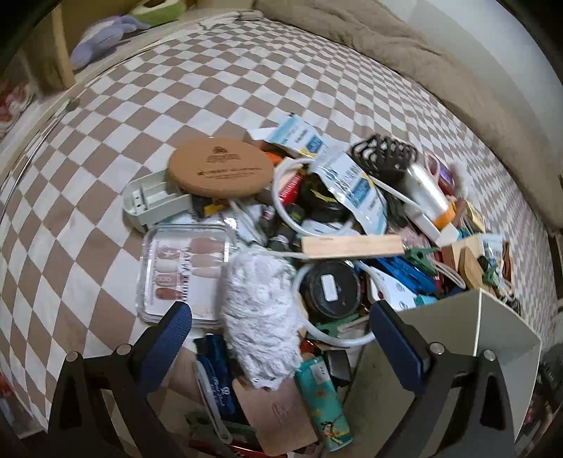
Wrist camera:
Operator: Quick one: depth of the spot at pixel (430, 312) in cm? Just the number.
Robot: 11
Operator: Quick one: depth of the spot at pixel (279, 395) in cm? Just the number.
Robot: 12
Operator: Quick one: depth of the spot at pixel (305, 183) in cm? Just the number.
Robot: 19
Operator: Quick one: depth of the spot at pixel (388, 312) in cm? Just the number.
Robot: 9
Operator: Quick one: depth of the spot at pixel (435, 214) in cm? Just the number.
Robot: 21
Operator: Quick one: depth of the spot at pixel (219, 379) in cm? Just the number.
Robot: 12
